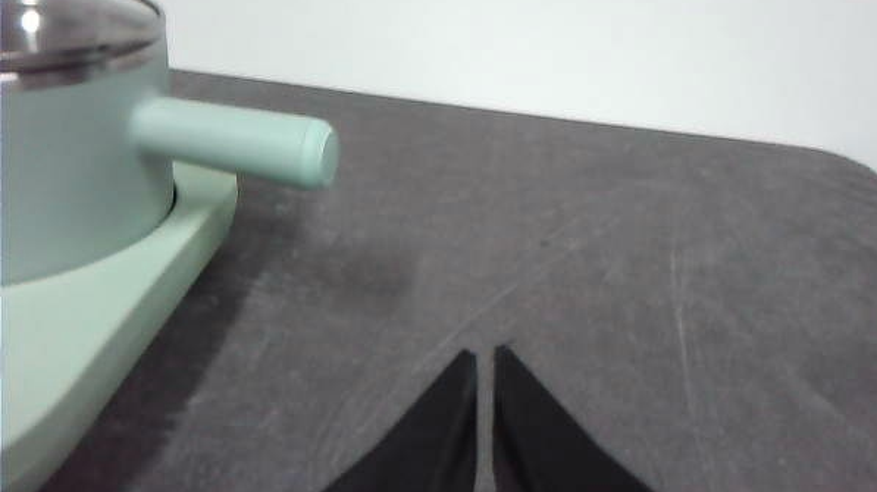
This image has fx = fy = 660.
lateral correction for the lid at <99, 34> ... 157 mm to the left
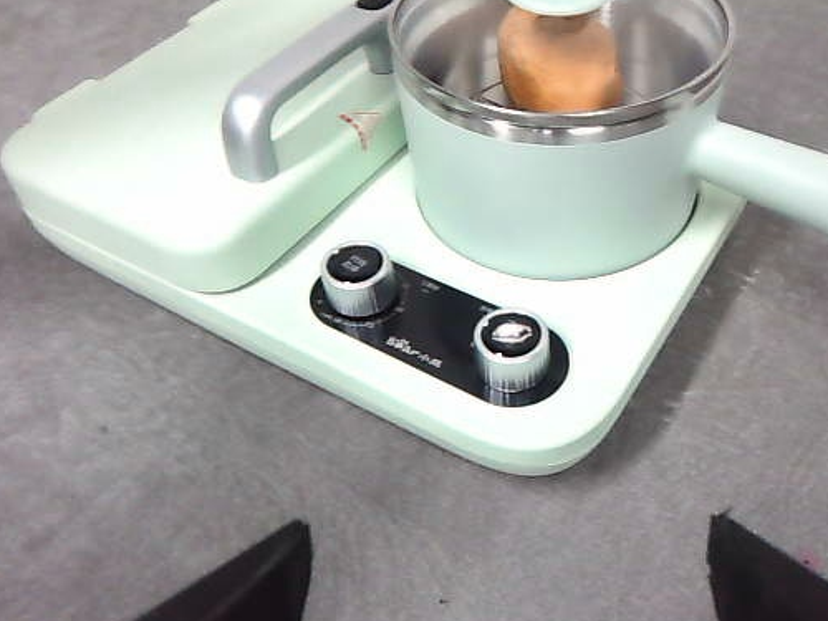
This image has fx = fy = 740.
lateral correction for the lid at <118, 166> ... 196 mm to the left
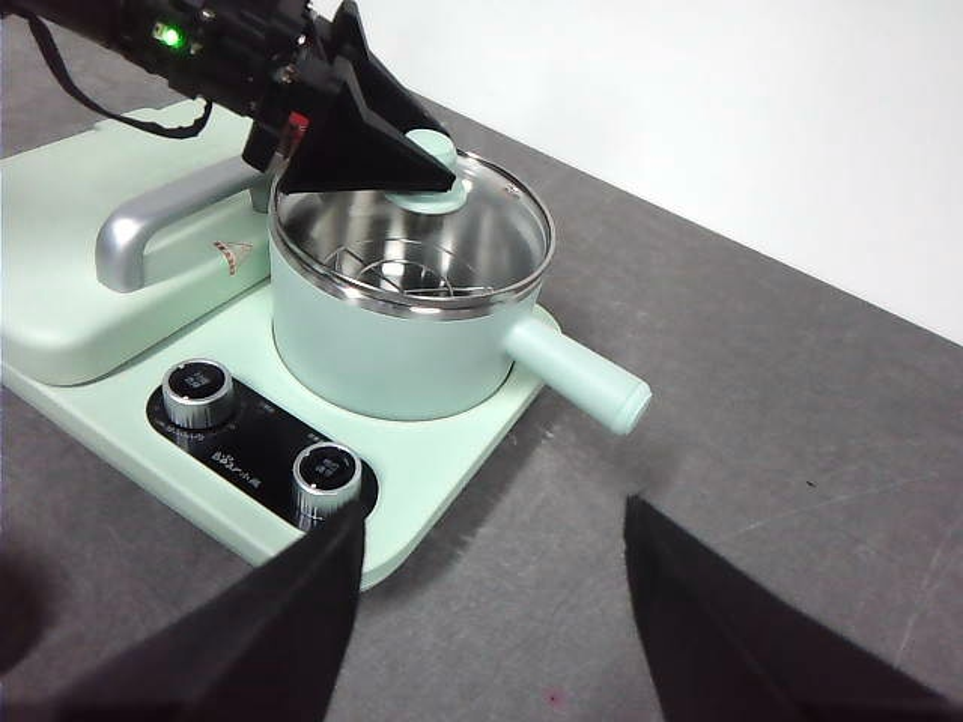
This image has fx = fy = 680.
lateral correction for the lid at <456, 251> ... 23 mm to the left
